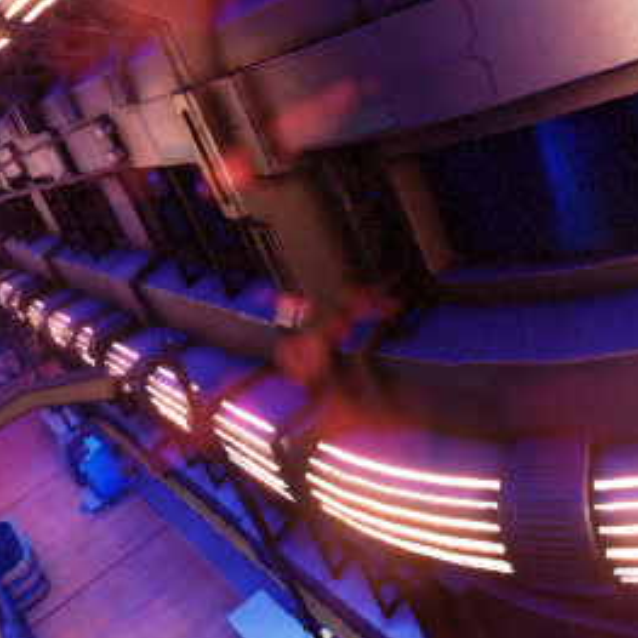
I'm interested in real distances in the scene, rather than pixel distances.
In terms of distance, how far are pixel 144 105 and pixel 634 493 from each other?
503cm

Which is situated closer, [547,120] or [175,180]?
[547,120]

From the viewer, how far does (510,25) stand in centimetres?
402

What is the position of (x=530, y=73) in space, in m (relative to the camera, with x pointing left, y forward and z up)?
(-1.11, 4.12, 1.32)

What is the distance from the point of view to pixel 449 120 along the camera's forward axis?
15.9ft

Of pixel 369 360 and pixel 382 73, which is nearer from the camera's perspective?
pixel 382 73

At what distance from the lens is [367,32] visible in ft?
14.4

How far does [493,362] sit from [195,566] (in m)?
9.91

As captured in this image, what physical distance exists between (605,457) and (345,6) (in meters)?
3.23

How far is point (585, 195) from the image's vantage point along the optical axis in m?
5.12

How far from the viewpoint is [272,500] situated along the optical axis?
12654mm

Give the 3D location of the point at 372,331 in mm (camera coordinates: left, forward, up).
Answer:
(-388, 6058, -65)

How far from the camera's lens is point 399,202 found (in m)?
5.68

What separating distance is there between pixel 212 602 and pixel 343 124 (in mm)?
9957

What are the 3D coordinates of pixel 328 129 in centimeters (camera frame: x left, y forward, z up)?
(-5, 494, 124)

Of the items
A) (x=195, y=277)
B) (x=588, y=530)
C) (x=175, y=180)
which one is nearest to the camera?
(x=588, y=530)

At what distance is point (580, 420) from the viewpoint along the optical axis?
5.17 m

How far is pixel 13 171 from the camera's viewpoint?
13085 millimetres

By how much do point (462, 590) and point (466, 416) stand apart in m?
2.07

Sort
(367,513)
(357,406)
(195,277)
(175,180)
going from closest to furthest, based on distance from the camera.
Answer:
(367,513)
(357,406)
(175,180)
(195,277)

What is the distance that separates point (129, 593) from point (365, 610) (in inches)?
205

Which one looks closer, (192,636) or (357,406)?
(357,406)

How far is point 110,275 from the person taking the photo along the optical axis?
11049mm
